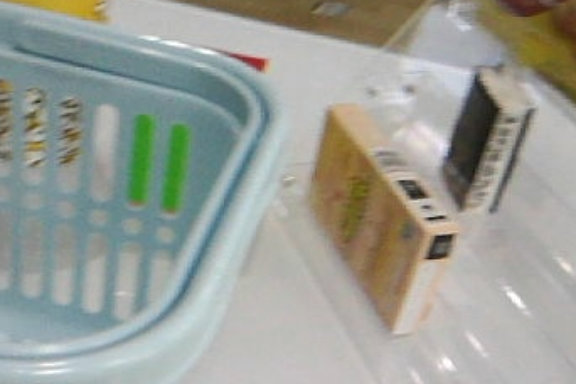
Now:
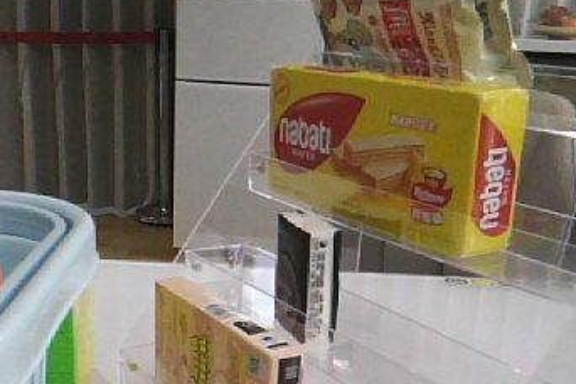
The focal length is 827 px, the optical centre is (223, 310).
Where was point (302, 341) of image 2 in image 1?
[461, 209]
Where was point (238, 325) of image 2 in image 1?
[401, 185]
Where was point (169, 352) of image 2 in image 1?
[325, 182]
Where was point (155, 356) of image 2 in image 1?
[311, 179]
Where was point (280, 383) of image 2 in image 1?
[428, 255]
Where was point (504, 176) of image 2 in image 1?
out of view
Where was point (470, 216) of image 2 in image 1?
out of view
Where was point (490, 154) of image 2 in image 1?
out of view
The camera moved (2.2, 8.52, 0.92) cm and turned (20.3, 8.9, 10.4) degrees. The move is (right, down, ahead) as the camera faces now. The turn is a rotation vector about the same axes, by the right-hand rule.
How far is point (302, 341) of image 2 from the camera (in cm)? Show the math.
In image 1: (461, 209)
Lens distortion: small
Without the rotation = (461, 209) rotated by (-20.3, -8.9, -10.4) degrees = (333, 474)
Shift in y = 474 - 341 = 133 px
Pixels from centre = 474 - 310 = 164 px
Depth = (focal length * move down - pixels from centre * move ahead) / shift = (827 * 8.52 - 164 * 0.92) / 133 = (7046.04 - 150.88) / 133 = 6895.16 / 133 = 51.8 cm
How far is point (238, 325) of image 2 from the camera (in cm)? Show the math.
In image 1: (401, 185)
Lens distortion: small
Without the rotation = (401, 185) rotated by (-20.3, -8.9, -10.4) degrees = (271, 462)
Shift in y = 462 - 325 = 137 px
Pixels from centre = 462 - 310 = 152 px
Depth = (focal length * move down - pixels from centre * move ahead) / shift = (827 * 8.52 - 152 * 0.92) / 137 = (7046.04 - 139.84) / 137 = 6906.2 / 137 = 50.4 cm
